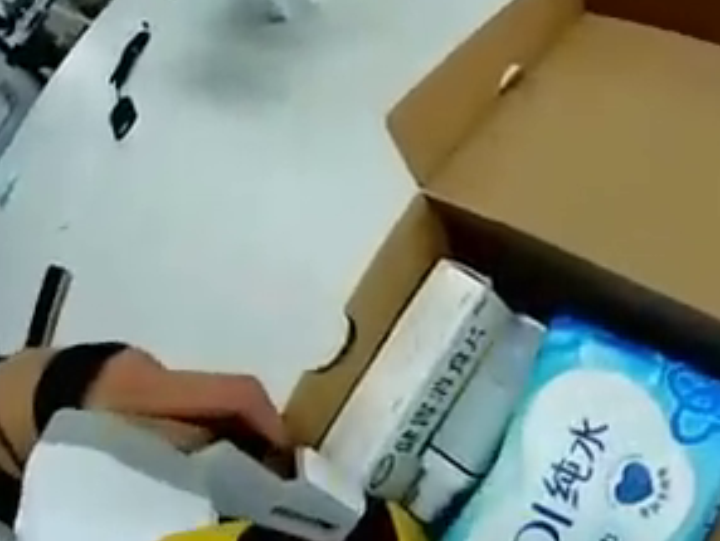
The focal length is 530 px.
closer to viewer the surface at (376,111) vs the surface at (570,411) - The surface at (570,411).
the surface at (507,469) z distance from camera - 7.6 in.
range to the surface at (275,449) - 7.7 in.
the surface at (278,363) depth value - 14.0 in.
